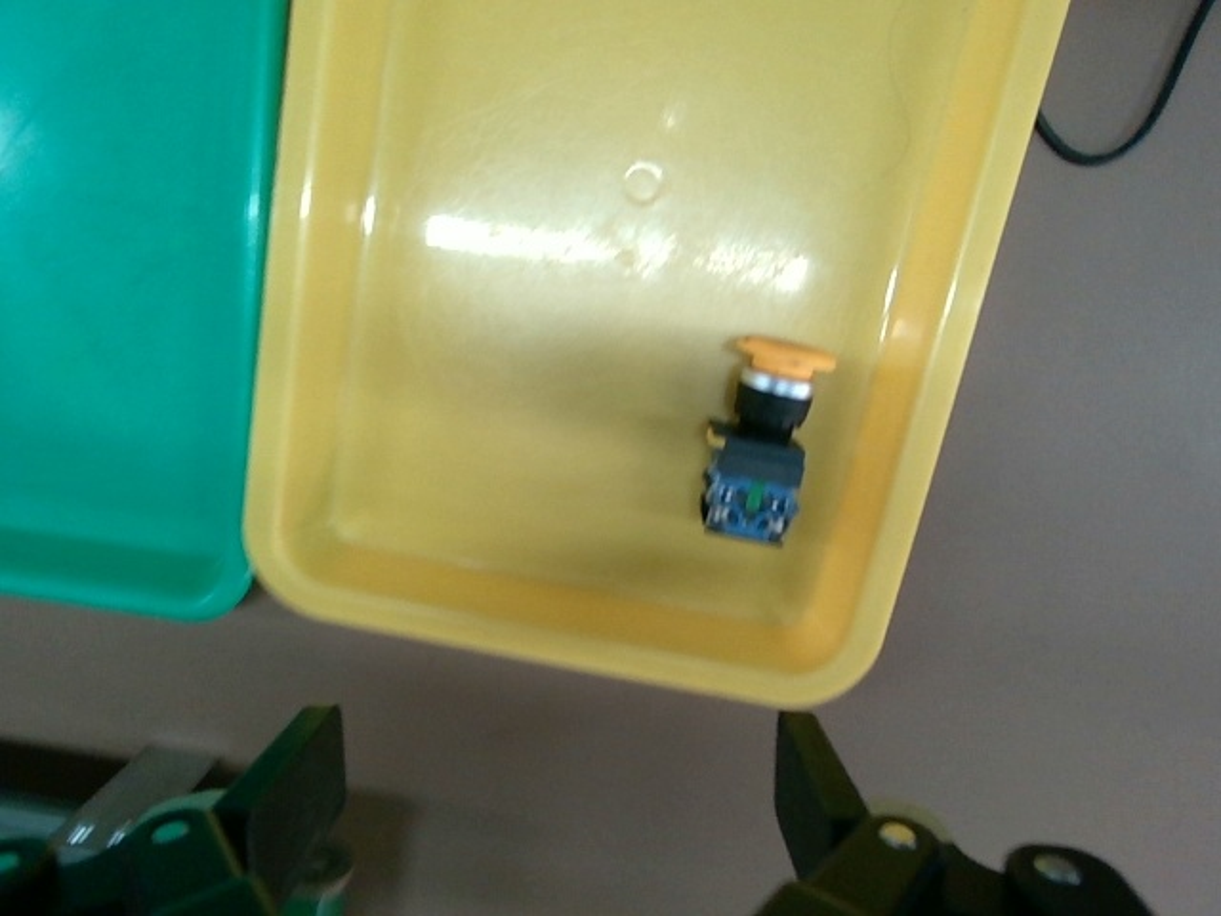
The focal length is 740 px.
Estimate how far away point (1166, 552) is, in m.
0.320
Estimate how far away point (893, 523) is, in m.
0.296
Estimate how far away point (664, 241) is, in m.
0.297
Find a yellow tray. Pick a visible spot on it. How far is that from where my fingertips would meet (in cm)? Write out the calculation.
Where the fingertips would meet: pixel (566, 730), depth ≈ 16.4 cm
Yellow tray: pixel (544, 201), depth ≈ 29.5 cm
Ahead = object depth - fingertip depth = 29.5 - 16.4 = 13.1 cm
Right of the fingertips ≈ -1.8 cm
Down from the fingertips ≈ -16.4 cm
Distance = √(ahead² + right² + down²) = √(13.1² + (-1.8)² + (-16.4)²) = 21.1 cm
